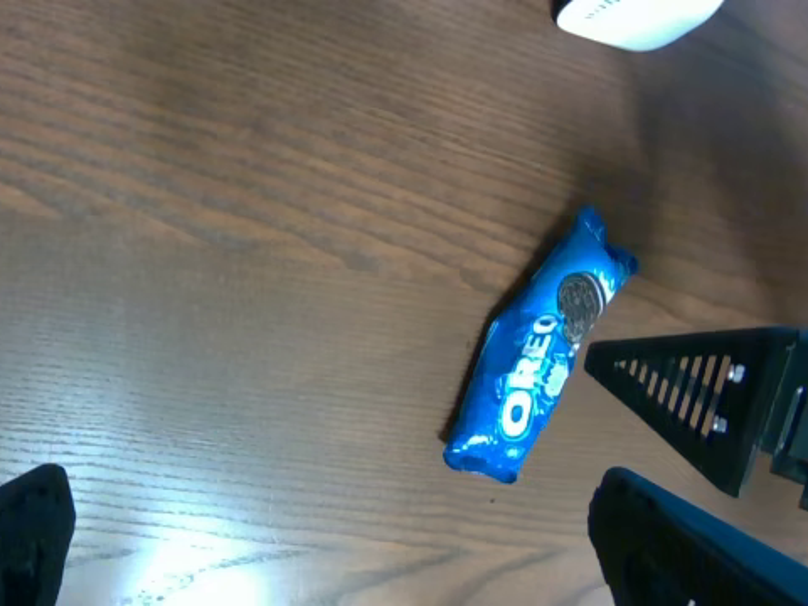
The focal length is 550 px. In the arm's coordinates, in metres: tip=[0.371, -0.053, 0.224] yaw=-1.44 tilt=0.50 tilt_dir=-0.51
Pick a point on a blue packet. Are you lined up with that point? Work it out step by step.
Blue packet: pixel (539, 329)
Spot straight below the gripper: (202, 339)
Error right in the image ≈ 0.205 m
Error up in the image ≈ 0.005 m
Image right, in the arm's axes = (cos(yaw), sin(yaw)) = (cos(-1.44), sin(-1.44)) = (0.130, -0.991)
Image up, in the arm's axes = (-sin(yaw), cos(yaw)) = (0.991, 0.130)
Move = error right × image right + error up × image up = 0.205 × (0.130, -0.991) + 0.005 × (0.991, 0.130) = (0.032, -0.203) m
Target = tip + move = (0.371, -0.053) + (0.032, -0.203) = (0.403, -0.256) m
Distance to move = √(0.032² + (-0.203)²) = 0.206 m
Lined up (within 0.02 m)? 0.206 ≥ 0.02, so no
